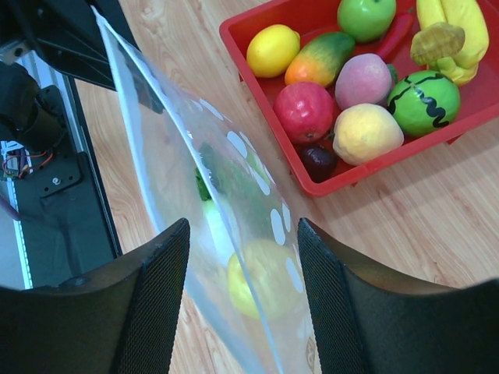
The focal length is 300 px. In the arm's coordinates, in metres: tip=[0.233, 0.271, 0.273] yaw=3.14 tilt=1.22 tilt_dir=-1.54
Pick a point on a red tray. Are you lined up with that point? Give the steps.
Red tray: at (313, 19)
Going straight down, the gripper lands at: (264, 271)
Gap right in the image: about 0.086 m
Gap up in the image: about 0.382 m
Image right, in the arm's axes = (cos(yaw), sin(yaw)) = (cos(3.14), sin(3.14)) = (-1.000, 0.002)
Image up, in the arm's axes = (-sin(yaw), cos(yaw)) = (-0.002, -1.000)
Move = gap right * image right + gap up * image up = 0.086 * (-1.000, 0.002) + 0.382 * (-0.002, -1.000) = (-0.087, -0.382) m
New position = tip + move = (0.233, 0.271) + (-0.087, -0.382) = (0.146, -0.111) m
Distance to move = sqrt((-0.087)^2 + (-0.382)^2) = 0.392 m
Lined up (within 0.02 m)? 0.392 >= 0.02, so no
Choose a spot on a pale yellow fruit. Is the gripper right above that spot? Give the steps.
Pale yellow fruit: at (368, 132)
Going straight down, the gripper lands at: (264, 271)
Gap right in the image: about 0.127 m
Gap up in the image: about 0.147 m
Image right, in the arm's axes = (cos(yaw), sin(yaw)) = (cos(3.14), sin(3.14)) = (-1.000, 0.002)
Image up, in the arm's axes = (-sin(yaw), cos(yaw)) = (-0.002, -1.000)
Move = gap right * image right + gap up * image up = 0.127 * (-1.000, 0.002) + 0.147 * (-0.002, -1.000) = (-0.127, -0.147) m
New position = tip + move = (0.233, 0.271) + (-0.127, -0.147) = (0.106, 0.124) m
Distance to move = sqrt((-0.127)^2 + (-0.147)^2) = 0.194 m
Lined up (within 0.02 m)? 0.194 >= 0.02, so no
